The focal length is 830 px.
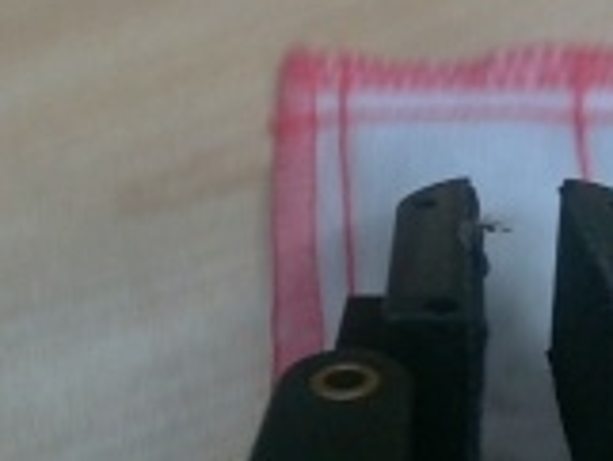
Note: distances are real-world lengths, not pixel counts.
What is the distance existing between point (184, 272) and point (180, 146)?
2.2 cm

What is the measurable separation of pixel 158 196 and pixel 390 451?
81 mm

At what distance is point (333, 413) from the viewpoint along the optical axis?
0.07 metres

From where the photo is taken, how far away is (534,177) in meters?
0.12

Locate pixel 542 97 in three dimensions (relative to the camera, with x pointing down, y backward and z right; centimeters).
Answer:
(-2.2, -13.2, 3.9)

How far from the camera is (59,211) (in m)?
0.14

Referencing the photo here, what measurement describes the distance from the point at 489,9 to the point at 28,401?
95 millimetres

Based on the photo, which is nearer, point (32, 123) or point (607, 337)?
point (607, 337)

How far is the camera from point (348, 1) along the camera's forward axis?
0.14 metres

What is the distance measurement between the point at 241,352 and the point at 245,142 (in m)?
0.03

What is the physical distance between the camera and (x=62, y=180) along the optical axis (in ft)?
0.45

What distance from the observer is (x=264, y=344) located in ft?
0.40

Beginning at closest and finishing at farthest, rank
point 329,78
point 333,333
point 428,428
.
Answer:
1. point 428,428
2. point 333,333
3. point 329,78

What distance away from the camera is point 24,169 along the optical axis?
139mm

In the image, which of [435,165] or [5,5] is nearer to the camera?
[435,165]

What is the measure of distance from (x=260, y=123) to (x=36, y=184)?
0.118 feet

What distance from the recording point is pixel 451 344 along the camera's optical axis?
0.07m

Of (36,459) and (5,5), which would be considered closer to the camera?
(36,459)

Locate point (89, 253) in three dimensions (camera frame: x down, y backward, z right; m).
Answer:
(0.003, -0.131, -0.032)

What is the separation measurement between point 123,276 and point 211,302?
0.046 feet

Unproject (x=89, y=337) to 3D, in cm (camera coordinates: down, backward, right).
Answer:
(1.5, -12.5, -3.1)

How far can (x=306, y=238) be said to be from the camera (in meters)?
0.12

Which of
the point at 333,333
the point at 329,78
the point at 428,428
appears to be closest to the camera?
the point at 428,428
